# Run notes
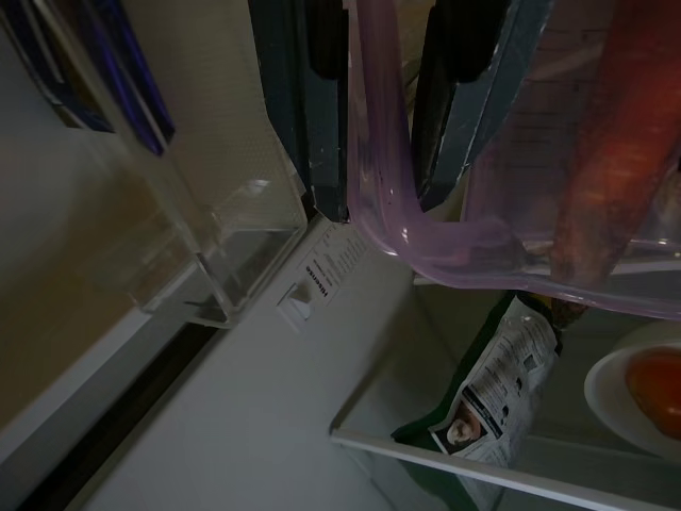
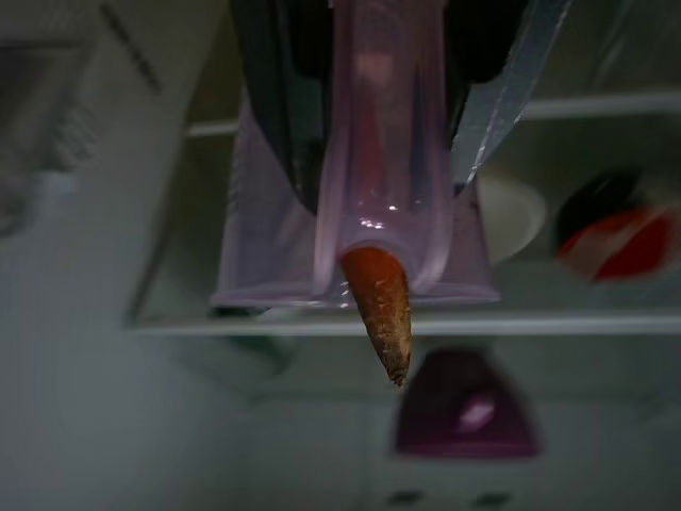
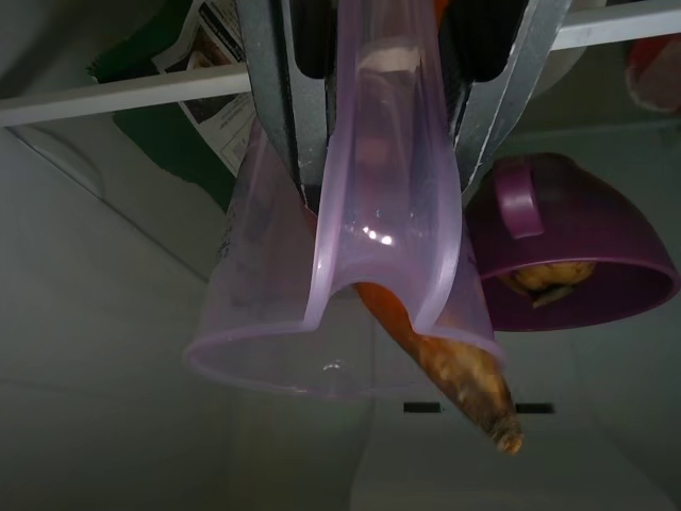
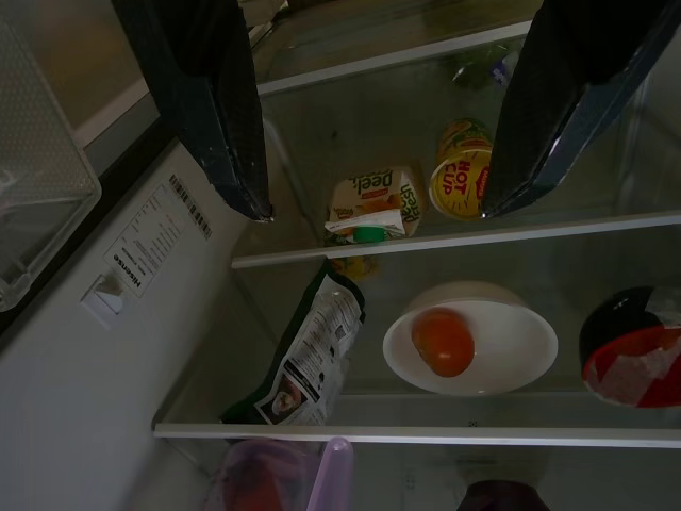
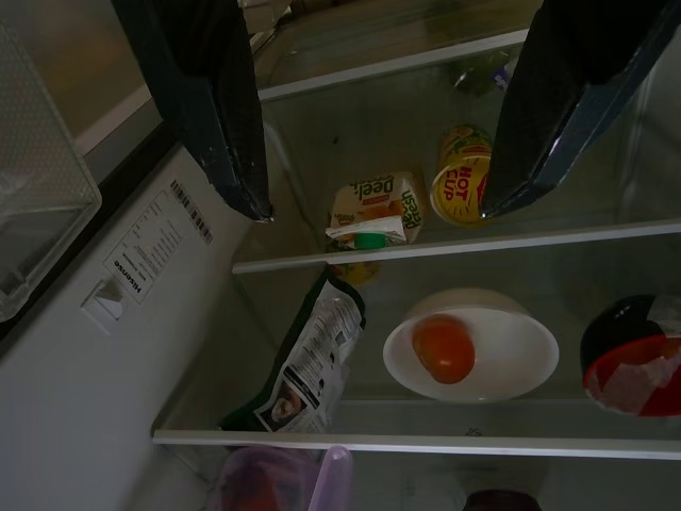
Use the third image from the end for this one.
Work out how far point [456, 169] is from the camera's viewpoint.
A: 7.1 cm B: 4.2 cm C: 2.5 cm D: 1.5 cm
A: 7.1 cm
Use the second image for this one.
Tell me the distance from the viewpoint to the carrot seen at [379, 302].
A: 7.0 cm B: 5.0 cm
A: 7.0 cm
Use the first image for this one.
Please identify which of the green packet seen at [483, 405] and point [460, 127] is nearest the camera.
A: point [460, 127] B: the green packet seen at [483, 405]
A: point [460, 127]
